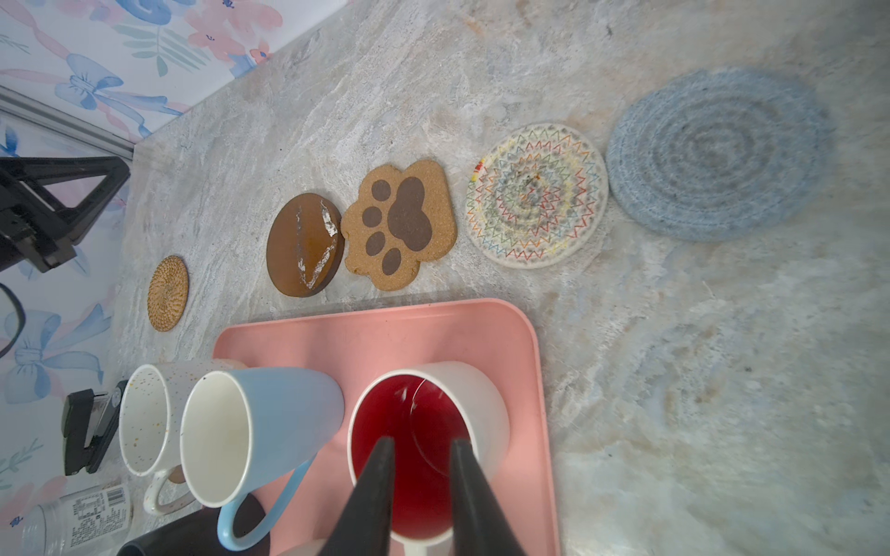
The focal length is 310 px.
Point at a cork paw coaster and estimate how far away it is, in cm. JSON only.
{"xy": [400, 230], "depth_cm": 29.9}
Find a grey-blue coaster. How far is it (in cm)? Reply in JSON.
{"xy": [718, 153], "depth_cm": 19.3}
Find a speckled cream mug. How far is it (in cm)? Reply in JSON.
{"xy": [143, 398], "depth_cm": 31.3}
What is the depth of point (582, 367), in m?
0.215
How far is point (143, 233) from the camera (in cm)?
55.5
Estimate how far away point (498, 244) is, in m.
0.249
